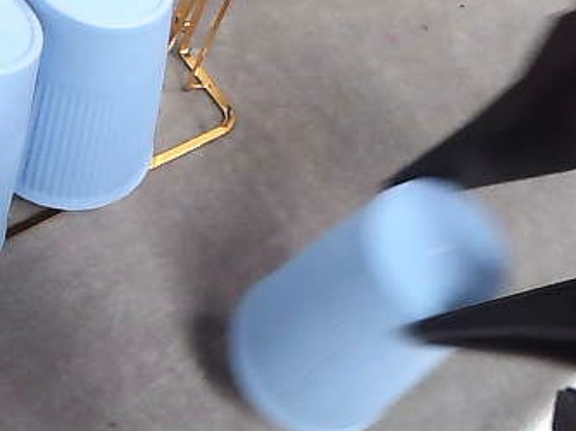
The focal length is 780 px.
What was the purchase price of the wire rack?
The photo cannot show that.
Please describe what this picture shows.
A blue cup is held between two black gripper fingers above a grey surface, with more blue cups near a gold-coloured wire rack at the upper left.
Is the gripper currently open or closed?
The gripper is partly closed, with its fingers around a cup.
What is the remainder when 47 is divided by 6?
The remainder is 5.
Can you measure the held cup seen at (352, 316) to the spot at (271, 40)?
287 mm
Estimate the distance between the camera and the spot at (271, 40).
524 mm
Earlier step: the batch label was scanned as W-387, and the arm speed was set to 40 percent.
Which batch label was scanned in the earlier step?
The scanned batch label was W-387.
